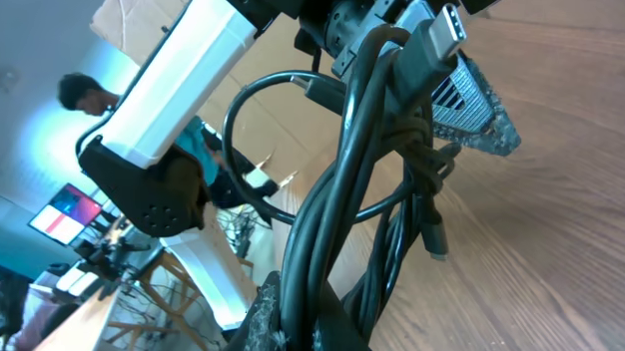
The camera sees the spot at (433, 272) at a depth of 503 mm.
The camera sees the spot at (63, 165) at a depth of 3863 mm.
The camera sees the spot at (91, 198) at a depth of 3489 mm.
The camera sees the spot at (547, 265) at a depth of 405 mm.
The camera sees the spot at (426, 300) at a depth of 482 mm.
